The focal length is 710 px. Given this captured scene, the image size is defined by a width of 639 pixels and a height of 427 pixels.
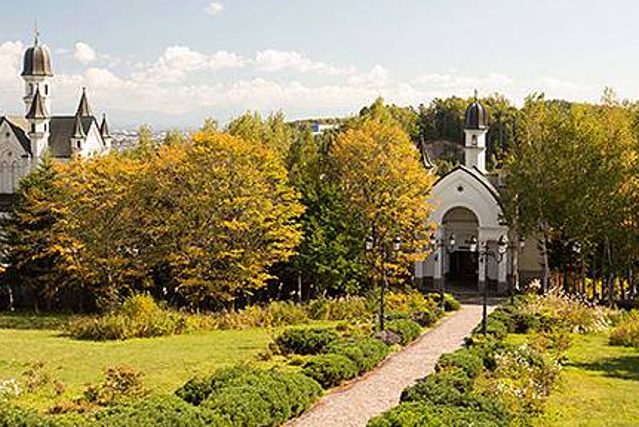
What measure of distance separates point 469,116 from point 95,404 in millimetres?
30327

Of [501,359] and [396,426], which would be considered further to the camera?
[501,359]

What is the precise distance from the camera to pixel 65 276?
114ft

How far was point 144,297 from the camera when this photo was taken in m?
28.0

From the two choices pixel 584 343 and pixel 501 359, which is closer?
pixel 501 359

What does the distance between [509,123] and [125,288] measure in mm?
51501

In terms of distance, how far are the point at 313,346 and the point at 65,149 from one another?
168 feet

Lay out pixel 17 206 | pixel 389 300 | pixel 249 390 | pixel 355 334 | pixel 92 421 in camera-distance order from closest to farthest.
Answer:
pixel 92 421, pixel 249 390, pixel 355 334, pixel 389 300, pixel 17 206

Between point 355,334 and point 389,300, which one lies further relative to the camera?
point 389,300

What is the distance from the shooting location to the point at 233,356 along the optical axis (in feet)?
67.3

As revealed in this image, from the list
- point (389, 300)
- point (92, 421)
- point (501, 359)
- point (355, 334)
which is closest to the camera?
point (92, 421)

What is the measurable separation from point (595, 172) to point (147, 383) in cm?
2277

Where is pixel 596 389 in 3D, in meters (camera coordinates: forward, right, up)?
(17.12, 6.69, -4.23)

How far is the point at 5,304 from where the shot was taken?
3821cm

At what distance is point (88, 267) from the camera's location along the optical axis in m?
31.3

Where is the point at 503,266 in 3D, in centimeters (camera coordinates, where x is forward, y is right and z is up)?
(3863, 1005, -287)

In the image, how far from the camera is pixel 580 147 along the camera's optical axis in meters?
32.0

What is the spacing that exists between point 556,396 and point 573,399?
374 mm

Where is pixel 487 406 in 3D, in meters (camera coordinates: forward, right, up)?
(13.02, 3.06, -3.52)

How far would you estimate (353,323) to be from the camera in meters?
24.6

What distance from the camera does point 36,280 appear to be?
116ft

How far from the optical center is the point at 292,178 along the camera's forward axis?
120 feet

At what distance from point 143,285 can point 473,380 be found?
21.3 meters
